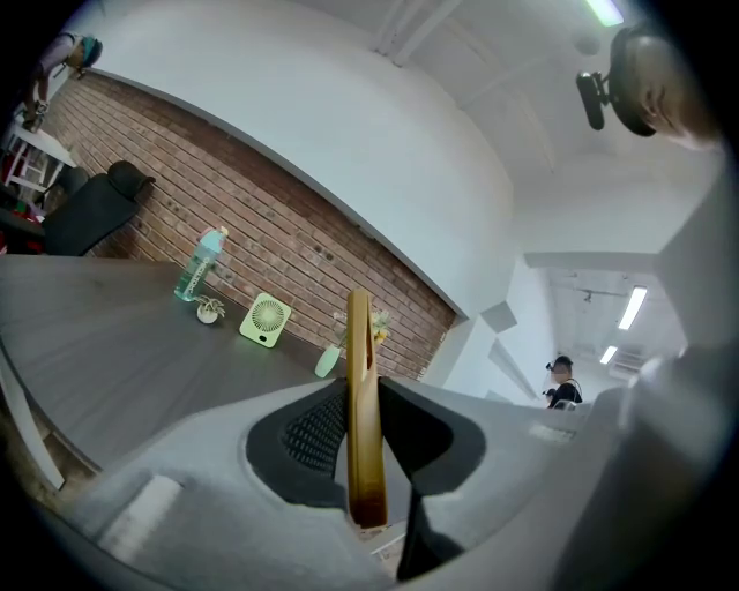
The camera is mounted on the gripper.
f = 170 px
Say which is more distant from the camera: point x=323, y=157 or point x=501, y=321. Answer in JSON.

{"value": "point x=501, y=321"}

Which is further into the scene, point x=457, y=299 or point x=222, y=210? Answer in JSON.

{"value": "point x=457, y=299"}

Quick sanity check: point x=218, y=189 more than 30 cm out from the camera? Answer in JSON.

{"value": true}

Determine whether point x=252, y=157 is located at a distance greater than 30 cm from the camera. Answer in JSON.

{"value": true}

